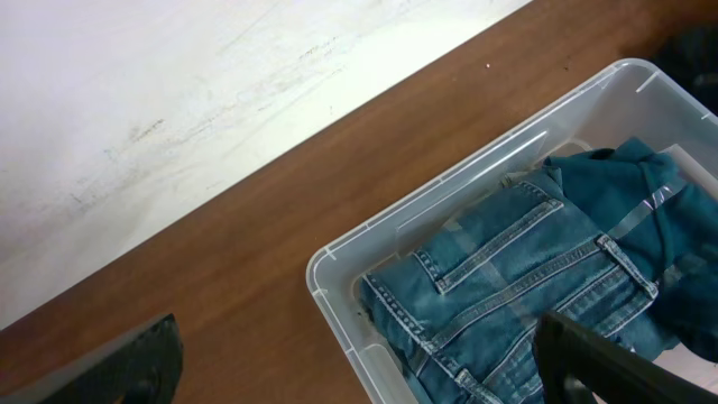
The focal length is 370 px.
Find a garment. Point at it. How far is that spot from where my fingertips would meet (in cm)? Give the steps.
Where the fingertips would meet: pixel (355, 331), depth ~ 9.5 cm
Garment: pixel (519, 259), depth ~ 34.0 cm
Forward = object depth - fingertip depth = 34.0 - 9.5 = 24.5 cm
Right of the fingertips ~ 15.2 cm
Down from the fingertips ~ 2.0 cm
Straight-line distance = sqrt(forward**2 + right**2 + down**2) = sqrt(24.5**2 + 15.2**2 + 2.0**2) = 28.9 cm
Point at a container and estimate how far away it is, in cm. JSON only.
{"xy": [629, 102], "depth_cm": 37.4}
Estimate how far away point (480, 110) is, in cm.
50.9
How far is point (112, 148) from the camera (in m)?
0.361
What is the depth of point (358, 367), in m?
0.302
